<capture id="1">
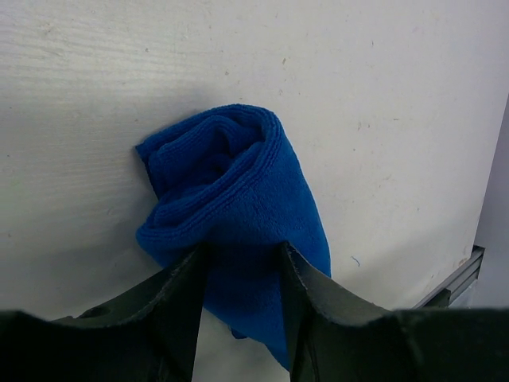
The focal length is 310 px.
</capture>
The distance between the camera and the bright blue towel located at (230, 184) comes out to 13 cm.
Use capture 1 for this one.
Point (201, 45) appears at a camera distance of 16 cm.
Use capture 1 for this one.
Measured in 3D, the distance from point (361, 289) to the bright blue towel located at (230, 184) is 26 cm.
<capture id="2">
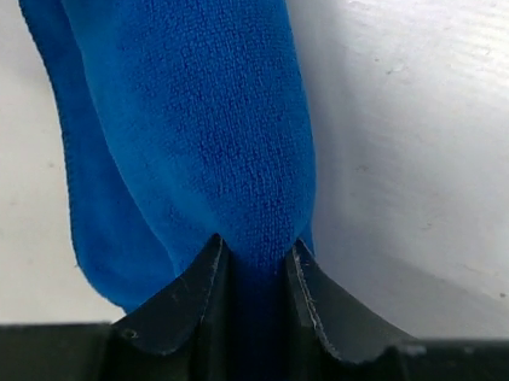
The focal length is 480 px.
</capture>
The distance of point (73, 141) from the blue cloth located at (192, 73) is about 9 cm.
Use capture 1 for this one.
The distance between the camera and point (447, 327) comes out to 3 cm.
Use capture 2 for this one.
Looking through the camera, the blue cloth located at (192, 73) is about 13 cm away.
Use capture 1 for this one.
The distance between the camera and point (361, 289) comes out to 33 cm.
